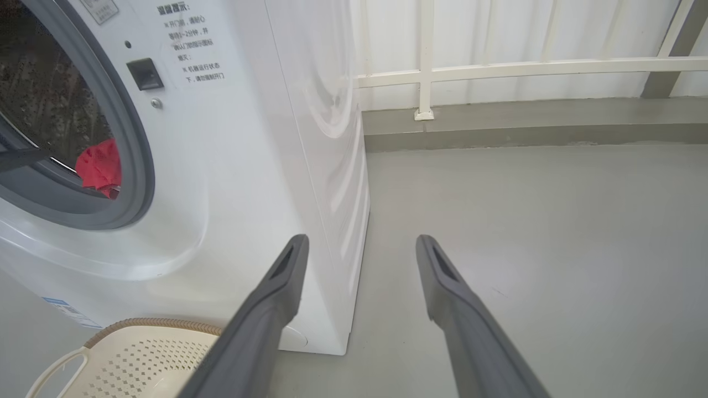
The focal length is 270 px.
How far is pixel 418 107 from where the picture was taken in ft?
3.522

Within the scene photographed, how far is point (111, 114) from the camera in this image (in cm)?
22.6

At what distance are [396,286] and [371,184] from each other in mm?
376

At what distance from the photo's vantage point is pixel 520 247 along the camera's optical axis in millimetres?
605

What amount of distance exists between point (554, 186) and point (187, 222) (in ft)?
2.897

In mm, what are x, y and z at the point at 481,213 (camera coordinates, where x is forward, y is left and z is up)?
(711, -340, -39)

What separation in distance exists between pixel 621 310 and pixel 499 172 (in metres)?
0.473

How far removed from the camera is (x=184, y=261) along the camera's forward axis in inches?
12.93

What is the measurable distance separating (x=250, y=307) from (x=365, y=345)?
473mm

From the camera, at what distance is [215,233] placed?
0.920 ft

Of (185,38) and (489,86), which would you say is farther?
(489,86)

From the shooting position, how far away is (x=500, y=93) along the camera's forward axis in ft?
3.430

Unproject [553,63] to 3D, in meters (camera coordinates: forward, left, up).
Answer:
(0.868, -0.664, 0.448)

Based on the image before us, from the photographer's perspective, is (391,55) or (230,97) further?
(391,55)

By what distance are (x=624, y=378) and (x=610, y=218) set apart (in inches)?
15.67

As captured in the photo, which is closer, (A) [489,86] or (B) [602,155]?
(B) [602,155]

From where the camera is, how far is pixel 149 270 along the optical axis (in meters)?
0.367

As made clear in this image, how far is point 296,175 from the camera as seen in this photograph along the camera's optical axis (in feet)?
0.818

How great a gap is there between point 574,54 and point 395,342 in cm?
108.5

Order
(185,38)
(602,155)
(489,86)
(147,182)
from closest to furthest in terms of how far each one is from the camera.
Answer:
(185,38) < (147,182) < (602,155) < (489,86)

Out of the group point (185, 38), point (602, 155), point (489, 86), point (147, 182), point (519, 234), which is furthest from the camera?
point (489, 86)

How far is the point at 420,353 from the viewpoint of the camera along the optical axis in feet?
1.493

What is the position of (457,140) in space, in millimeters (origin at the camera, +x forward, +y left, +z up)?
(948, -367, 206)
